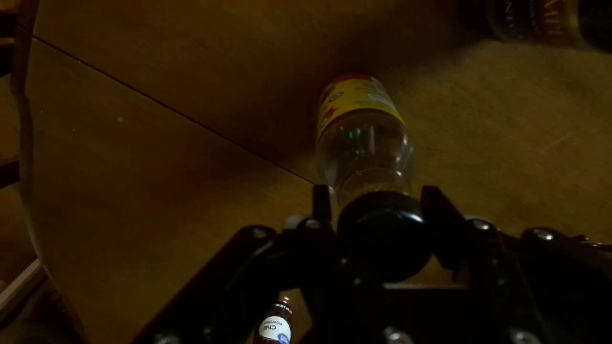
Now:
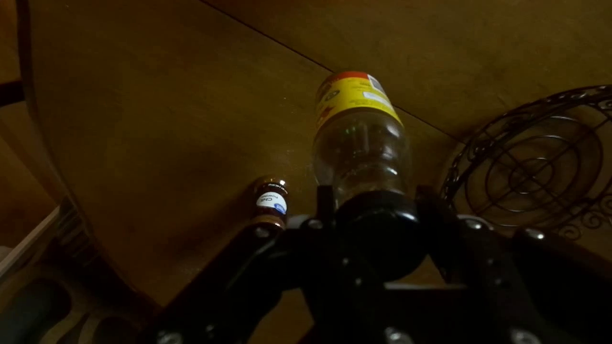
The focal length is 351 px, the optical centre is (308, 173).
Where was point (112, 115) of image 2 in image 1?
[112, 228]
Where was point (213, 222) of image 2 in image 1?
hidden
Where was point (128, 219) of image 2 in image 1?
[121, 322]
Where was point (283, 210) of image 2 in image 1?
[287, 341]
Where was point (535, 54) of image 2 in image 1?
[560, 198]
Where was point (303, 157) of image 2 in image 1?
hidden
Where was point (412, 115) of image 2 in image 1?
hidden
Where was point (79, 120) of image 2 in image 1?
[77, 231]
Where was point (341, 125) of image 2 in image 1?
moved
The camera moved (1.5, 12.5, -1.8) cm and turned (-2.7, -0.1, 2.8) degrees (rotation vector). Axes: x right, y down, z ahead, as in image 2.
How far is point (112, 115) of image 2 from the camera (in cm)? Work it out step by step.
In image 1: (112, 228)
Lens distortion: small
With the camera's turn undone = (112, 228) rotated by (2.7, 0.1, -2.8) degrees = (117, 221)
Disparity in y = 221 - 115 = 106 px
Pixels from centre = 221 - 173 = 48 px
Depth = (focal length * move down - pixels from centre * move ahead) / disparity = (351 * 12.5 - 48 * (-1.8)) / 106 = (4387.5 - (-86.4)) / 106 = 4473.9 / 106 = 42.2 cm
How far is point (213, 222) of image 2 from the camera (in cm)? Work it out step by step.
In image 1: hidden, so can't triangulate
Estimated depth ~ 50.9 cm
